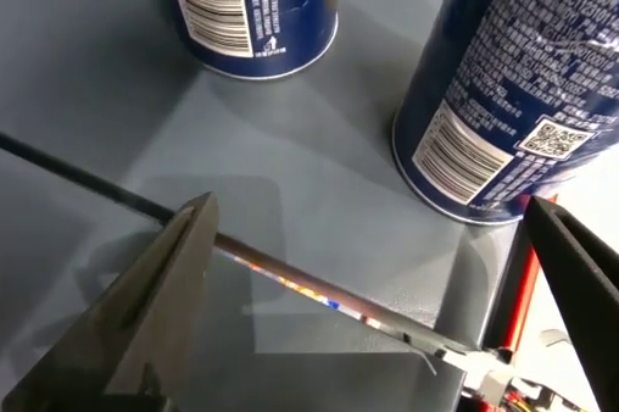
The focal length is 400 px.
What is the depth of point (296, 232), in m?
0.142
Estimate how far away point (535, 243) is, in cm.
12.2
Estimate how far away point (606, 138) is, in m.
0.097
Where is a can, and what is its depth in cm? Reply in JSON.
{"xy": [254, 38], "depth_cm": 14.4}
